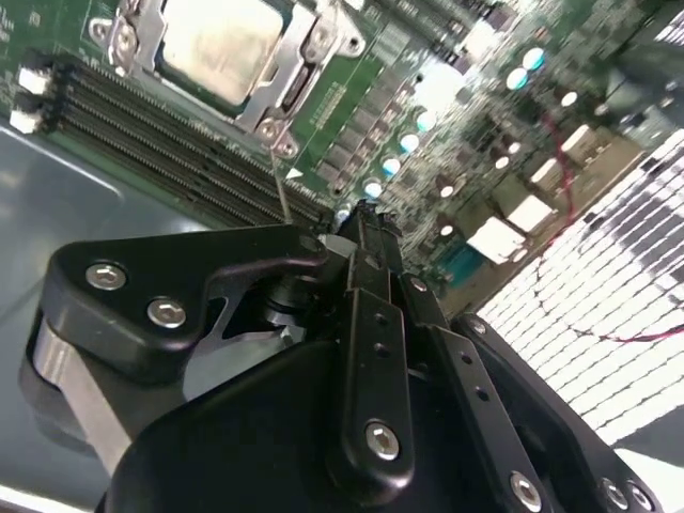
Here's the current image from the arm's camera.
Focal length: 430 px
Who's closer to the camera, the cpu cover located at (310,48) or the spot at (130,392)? The spot at (130,392).
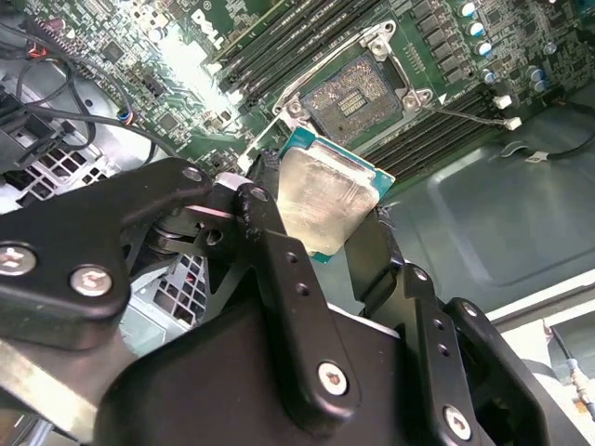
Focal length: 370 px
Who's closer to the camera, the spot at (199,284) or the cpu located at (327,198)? The cpu located at (327,198).
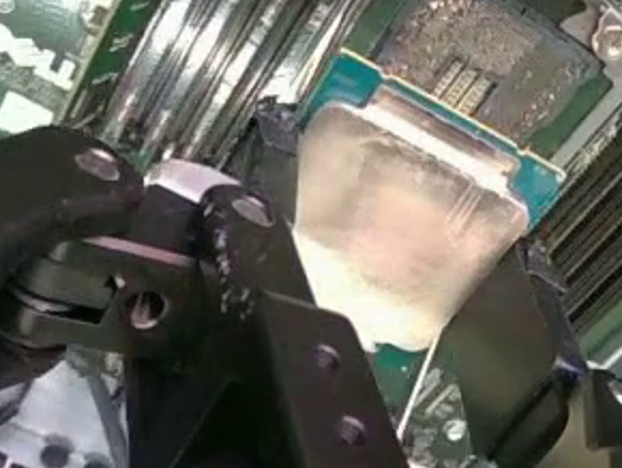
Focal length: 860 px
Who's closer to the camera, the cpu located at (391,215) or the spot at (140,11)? The cpu located at (391,215).
